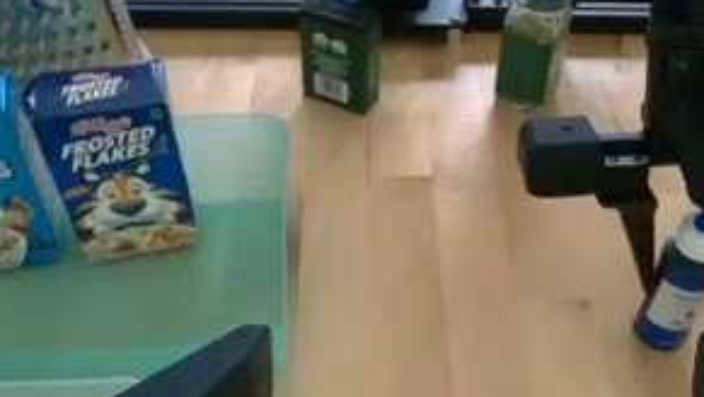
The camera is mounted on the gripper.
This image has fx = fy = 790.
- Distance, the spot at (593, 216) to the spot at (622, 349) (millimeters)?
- ~115 millimeters
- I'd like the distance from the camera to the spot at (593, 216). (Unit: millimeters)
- ~551 millimeters
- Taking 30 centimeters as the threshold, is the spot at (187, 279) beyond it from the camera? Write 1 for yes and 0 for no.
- 1
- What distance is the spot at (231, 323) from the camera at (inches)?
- ~19.2 inches
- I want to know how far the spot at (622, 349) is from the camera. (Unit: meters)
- ~0.469 meters
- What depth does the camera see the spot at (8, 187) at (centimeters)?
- ~47.3 centimeters
